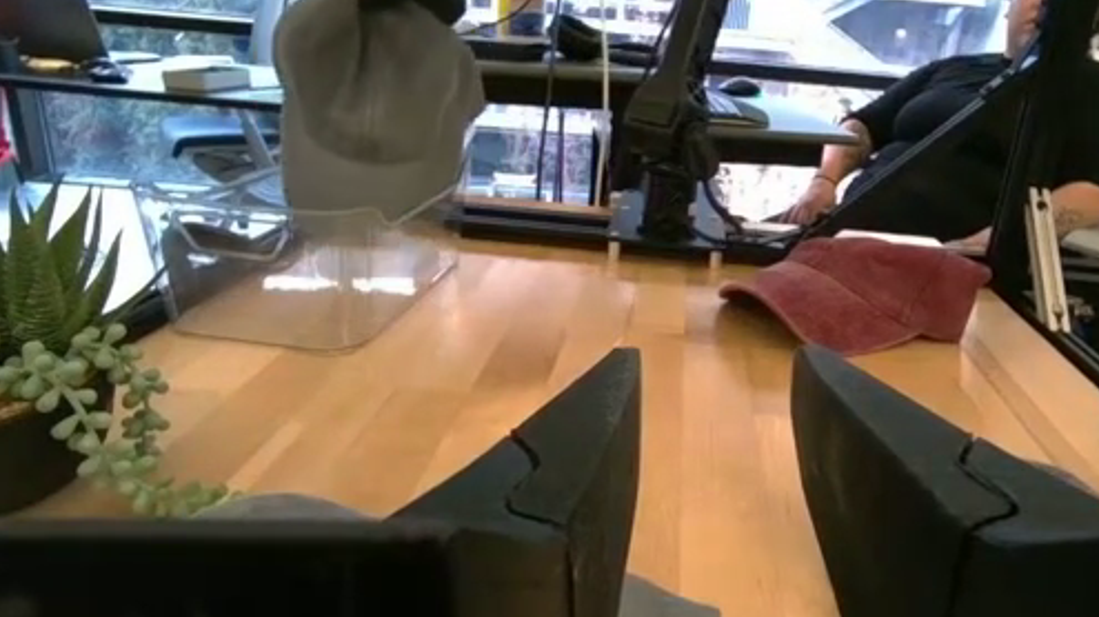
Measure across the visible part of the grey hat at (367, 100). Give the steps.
Physical size ≈ 15.8 cm
Opposite edges: (285, 105), (482, 94)
Size in the image = √((482 - 285)² + (105 - 94)²) = 197 px
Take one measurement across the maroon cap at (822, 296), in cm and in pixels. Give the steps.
Physical size ≈ 21.8 cm
Opposite edges: (724, 296), (975, 296)
Size in the image = 975 - 724 = 251 px
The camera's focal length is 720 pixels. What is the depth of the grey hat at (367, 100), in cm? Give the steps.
Depth = focal length · physical size / size in the image = 720 · 15.8 / 197 = 57.7 cm
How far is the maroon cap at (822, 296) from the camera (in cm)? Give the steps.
Depth = focal length · physical size / size in the image = 720 · 21.8 / 251 = 62.5 cm
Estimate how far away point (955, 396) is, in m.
0.525
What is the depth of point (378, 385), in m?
0.475
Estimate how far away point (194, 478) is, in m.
0.369
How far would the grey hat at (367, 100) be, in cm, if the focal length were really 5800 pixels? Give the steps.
Depth = focal length · physical size / size in the image = 5800 · 15.8 / 197 = 465.2 cm
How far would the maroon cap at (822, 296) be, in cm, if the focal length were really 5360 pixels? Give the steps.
Depth = focal length · physical size / size in the image = 5360 · 21.8 / 251 = 465.5 cm
